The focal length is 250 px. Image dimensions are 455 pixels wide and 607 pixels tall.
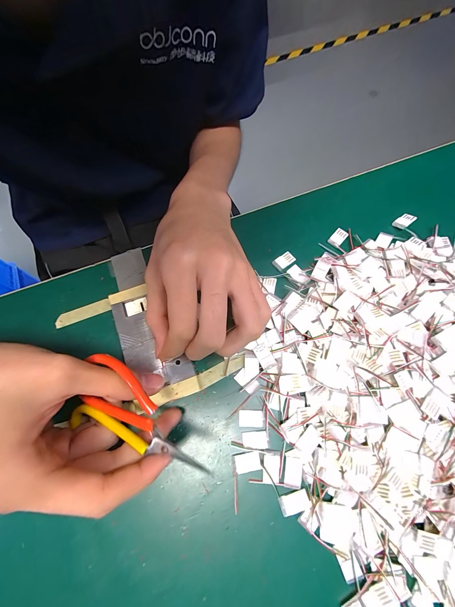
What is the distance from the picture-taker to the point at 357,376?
0.176m

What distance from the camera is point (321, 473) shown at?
17.3 cm

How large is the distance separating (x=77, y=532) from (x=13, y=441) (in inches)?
3.98

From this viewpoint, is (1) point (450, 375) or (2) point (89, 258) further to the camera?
(2) point (89, 258)

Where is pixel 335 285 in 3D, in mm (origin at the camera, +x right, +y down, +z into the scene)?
(90, -15, 211)

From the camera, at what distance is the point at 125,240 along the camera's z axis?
388 mm

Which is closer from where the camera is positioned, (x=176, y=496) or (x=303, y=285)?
(x=176, y=496)

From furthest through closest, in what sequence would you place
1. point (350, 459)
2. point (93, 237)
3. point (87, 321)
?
point (93, 237) > point (87, 321) > point (350, 459)

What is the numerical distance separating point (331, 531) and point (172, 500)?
0.356ft

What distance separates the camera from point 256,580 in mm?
161

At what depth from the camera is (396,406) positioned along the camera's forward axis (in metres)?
0.169

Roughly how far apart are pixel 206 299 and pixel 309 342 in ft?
0.312

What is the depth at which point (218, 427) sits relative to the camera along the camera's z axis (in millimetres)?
189

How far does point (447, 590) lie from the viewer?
0.500ft

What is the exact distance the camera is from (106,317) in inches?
8.62

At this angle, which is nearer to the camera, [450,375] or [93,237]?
[450,375]

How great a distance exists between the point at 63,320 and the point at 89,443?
108mm

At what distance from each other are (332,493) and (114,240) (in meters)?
0.399

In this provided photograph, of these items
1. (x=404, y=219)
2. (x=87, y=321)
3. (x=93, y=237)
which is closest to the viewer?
(x=87, y=321)

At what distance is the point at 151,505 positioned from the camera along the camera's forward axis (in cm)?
17.4

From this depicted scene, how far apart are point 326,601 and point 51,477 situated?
0.184m

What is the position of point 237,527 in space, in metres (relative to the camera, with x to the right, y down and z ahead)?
(0.007, 0.153, 0.170)

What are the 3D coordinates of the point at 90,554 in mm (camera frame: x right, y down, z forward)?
(-91, 167, 165)
